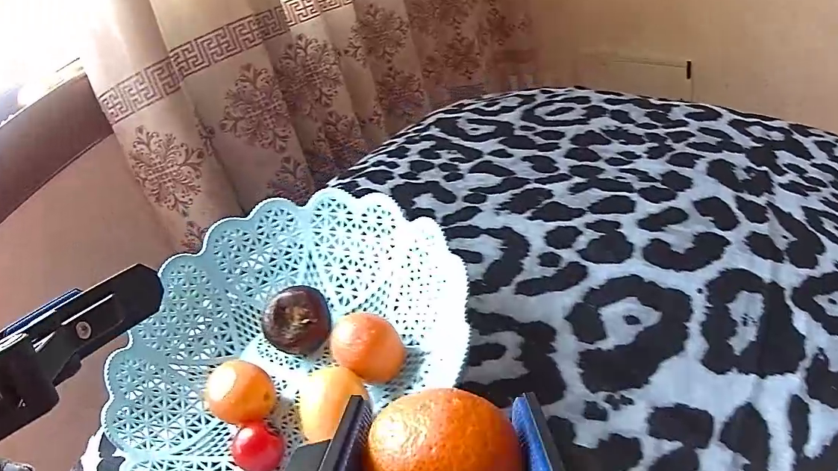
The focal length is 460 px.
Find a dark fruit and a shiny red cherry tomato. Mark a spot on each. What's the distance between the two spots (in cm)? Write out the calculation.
Dark fruit: pixel (298, 313), depth ≈ 25.8 cm
Shiny red cherry tomato: pixel (257, 448), depth ≈ 21.1 cm
Gap in the image plane ≈ 6.8 cm
Depth gap = 25.8 − 21.1 = 4.7 cm
Straight-line distance = √(gap in the image plane² + depth gap²) = √(6.8² + 4.7²) = 8.3 cm
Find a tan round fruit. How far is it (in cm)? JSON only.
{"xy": [324, 395], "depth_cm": 21.0}
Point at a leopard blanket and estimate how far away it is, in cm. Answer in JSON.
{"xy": [788, 320], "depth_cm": 20.7}
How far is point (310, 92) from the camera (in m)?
0.753
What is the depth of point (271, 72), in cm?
59.3
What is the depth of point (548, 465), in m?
0.089
